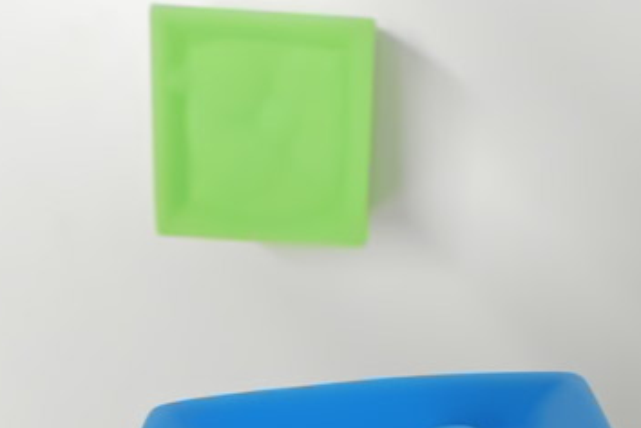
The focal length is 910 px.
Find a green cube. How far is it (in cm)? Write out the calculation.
Pixel: (265, 126)
Edge pixels: (254, 240), (265, 14)
Apparent span = √((265 − 254)² + (240 − 14)²) = 226 px
Actual span ≈ 5.5 cm
Distance = focal length × actual span ÷ apparent span = 910 × 5.5 ÷ 226 = 22.1 cm
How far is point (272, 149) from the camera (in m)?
0.231
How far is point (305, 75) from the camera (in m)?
0.225
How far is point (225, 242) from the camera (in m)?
0.285
